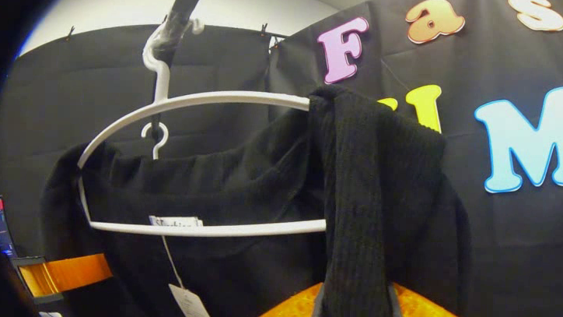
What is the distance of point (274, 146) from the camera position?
0.546 feet

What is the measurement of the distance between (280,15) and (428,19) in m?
2.379

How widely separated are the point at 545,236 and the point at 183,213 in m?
0.724

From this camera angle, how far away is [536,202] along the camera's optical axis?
35.0 cm

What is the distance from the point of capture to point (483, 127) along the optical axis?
1.661ft

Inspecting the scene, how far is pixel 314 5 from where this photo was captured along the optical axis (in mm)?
2734

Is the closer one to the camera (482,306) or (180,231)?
(180,231)

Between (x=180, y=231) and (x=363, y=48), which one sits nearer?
(x=180, y=231)

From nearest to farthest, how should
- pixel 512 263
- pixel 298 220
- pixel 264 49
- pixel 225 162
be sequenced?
pixel 298 220 < pixel 225 162 < pixel 512 263 < pixel 264 49

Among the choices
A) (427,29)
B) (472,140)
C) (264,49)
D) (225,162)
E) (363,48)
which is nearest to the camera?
(225,162)

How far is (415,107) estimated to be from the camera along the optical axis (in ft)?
2.281

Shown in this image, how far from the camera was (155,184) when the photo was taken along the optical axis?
0.191 metres

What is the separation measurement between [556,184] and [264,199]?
668mm

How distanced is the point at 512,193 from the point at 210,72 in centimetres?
142.6

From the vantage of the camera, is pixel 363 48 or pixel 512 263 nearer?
pixel 512 263

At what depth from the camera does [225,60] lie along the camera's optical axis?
50.34 inches

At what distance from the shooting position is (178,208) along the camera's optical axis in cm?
17.8

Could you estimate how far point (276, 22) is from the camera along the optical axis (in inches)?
100.29

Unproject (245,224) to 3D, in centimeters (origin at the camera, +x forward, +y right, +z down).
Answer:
(15.9, -2.6, 4.8)

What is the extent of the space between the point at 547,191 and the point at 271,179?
655mm

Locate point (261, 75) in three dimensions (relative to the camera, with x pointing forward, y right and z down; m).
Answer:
(1.368, -0.140, -0.538)

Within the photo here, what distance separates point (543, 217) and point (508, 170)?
175 millimetres

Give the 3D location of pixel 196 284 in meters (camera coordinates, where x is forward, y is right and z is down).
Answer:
(0.166, -0.076, 0.106)
